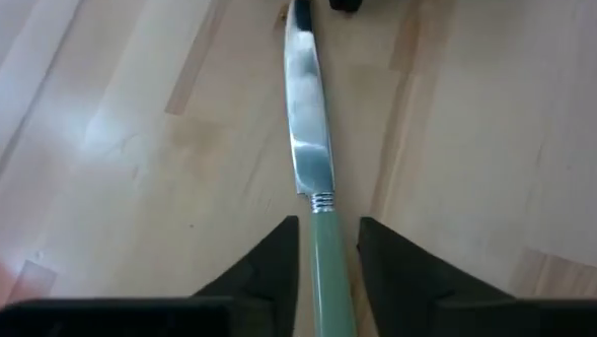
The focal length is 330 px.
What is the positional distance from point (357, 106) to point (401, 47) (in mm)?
37

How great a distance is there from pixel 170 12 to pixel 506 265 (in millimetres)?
215

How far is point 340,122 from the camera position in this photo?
15.5cm

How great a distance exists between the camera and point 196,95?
0.577 ft

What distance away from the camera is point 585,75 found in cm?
13.7

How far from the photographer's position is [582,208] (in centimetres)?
12.5

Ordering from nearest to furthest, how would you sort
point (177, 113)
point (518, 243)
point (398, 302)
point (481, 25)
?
point (398, 302), point (518, 243), point (481, 25), point (177, 113)

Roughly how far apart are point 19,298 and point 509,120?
250mm

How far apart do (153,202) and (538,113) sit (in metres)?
0.181

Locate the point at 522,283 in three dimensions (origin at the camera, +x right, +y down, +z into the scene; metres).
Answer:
(0.085, 0.044, 0.123)

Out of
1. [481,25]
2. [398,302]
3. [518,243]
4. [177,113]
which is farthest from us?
[177,113]

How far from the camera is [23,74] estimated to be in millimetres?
207

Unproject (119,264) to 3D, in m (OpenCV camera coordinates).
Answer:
(-0.088, 0.047, 0.160)

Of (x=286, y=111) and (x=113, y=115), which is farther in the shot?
(x=113, y=115)

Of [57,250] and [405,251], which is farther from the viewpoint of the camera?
[57,250]

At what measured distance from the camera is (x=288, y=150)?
15.7cm

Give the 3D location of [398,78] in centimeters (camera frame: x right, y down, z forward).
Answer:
(4.7, -4.2, 15.4)

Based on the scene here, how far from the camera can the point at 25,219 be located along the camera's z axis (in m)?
0.178

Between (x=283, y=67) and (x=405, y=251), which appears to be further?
(x=283, y=67)

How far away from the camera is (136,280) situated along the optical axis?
0.155 m

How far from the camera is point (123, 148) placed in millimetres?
177

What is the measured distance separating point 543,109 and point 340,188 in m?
0.092
